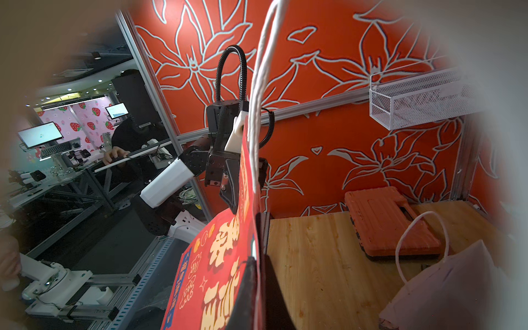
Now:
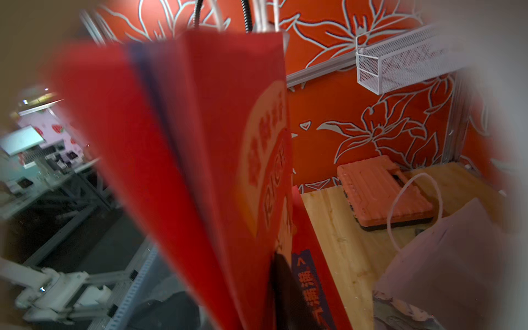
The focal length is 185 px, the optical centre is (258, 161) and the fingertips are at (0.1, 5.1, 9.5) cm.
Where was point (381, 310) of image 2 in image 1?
out of view
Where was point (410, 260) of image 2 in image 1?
[416, 293]
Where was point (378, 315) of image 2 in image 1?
out of view
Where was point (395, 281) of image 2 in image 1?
[401, 312]
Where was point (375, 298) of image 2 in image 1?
[381, 326]
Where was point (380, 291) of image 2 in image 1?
[386, 320]
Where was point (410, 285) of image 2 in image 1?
[416, 318]
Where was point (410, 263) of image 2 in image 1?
[415, 295]
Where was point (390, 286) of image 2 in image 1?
[396, 316]
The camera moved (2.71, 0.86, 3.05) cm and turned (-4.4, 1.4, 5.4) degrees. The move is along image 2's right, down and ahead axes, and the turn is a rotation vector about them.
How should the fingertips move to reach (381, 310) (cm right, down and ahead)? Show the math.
Match in image 1: out of view, so can't triangulate
Estimated depth ≈ 23.1 cm
Right of the camera ≈ 15.4 cm
Down from the camera ≈ 17.5 cm
Offset = (right, down, depth) − fingertips = (15.4, 17.5, 23.1) − (0.1, 5.1, 9.5) = (15.3, 12.4, 13.6) cm
Would the fingertips close on that exact spot? no
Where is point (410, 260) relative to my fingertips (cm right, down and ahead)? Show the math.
Match in image 1: (416, 293)
Lens distortion: small
With the camera's turn undone = (416, 293) rotated by (4.4, -1.4, -5.4) degrees = (412, 256)
Parallax in y = 256 − 260 = -4 px, too small to triangulate
Estimated depth ≈ 24.5 cm
Right of the camera ≈ 20.2 cm
Down from the camera ≈ 12.3 cm
Offset = (right, down, depth) − fingertips = (20.2, 12.3, 24.5) − (0.1, 5.1, 9.5) = (20.1, 7.2, 15.0) cm
Would the fingertips close on that exact spot? no
